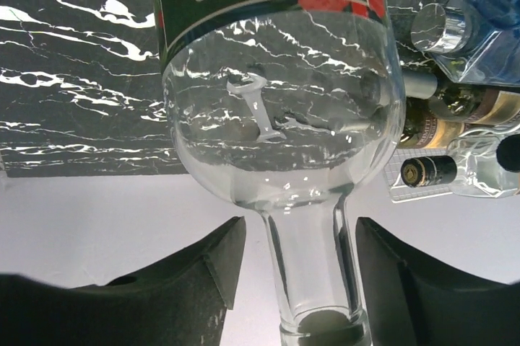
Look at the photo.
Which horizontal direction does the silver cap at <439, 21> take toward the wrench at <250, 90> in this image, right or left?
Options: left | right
left
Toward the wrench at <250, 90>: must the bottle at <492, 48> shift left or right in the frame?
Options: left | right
left
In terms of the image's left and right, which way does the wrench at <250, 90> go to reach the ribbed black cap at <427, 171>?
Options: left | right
right
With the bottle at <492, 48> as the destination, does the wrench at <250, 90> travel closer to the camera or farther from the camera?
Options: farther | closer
farther
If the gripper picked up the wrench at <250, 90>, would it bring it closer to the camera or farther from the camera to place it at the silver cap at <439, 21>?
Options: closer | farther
farther
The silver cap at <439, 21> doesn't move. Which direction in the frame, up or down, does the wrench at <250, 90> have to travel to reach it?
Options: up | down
up
